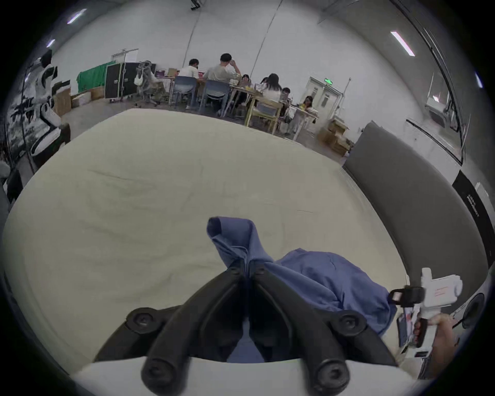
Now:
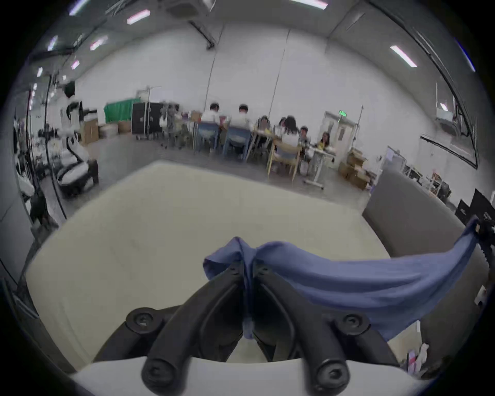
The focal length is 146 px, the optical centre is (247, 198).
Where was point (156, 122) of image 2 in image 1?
[131, 82]
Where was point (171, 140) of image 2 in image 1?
[146, 98]
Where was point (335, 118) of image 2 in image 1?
[319, 85]
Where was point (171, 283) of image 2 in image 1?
[133, 204]
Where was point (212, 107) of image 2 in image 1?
[191, 63]
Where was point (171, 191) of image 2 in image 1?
[144, 128]
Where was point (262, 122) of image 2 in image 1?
[242, 80]
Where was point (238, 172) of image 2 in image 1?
hidden
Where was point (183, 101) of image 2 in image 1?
[160, 62]
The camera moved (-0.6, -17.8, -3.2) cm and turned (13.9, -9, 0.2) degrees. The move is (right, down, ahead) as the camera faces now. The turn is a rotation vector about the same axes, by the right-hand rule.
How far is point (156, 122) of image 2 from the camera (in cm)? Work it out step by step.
Match in image 1: (131, 82)
Lens distortion: too large to triangulate
Estimated depth ≈ 409.0 cm
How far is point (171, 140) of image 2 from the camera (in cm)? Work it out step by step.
Match in image 1: (146, 98)
Lens distortion: too large to triangulate
Estimated depth ≈ 346.2 cm
